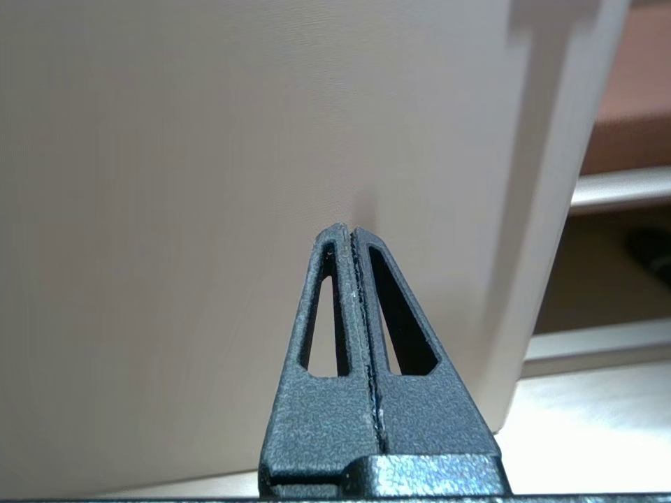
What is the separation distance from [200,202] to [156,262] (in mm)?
97

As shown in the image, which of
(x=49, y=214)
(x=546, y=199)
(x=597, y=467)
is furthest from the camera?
(x=597, y=467)

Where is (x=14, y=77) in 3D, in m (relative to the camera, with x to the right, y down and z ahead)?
(-0.268, -0.145, 0.362)

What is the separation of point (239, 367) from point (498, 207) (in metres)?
0.40

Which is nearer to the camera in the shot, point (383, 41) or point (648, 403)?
point (383, 41)

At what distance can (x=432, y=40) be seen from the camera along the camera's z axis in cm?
38.9

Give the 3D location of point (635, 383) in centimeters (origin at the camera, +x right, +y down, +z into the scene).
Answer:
(57.7, 25.5, 90.2)

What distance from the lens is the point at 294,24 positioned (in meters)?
0.37

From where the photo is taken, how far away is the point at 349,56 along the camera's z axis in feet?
1.27

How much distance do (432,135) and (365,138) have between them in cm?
6.5

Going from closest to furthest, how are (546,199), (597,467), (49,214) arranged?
(49,214) < (546,199) < (597,467)

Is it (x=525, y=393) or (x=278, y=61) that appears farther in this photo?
(x=525, y=393)

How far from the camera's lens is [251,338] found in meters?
0.60

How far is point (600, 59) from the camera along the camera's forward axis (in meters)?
0.42

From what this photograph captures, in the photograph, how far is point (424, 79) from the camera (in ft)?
1.34

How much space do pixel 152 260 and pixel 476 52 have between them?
38.6 cm

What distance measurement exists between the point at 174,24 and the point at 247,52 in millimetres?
60

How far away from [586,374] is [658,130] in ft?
1.62

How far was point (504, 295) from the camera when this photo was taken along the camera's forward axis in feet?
2.00

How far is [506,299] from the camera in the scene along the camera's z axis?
613 millimetres

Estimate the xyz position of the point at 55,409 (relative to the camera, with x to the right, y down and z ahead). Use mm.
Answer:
(-420, 238, 649)

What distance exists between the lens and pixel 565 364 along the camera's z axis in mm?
909
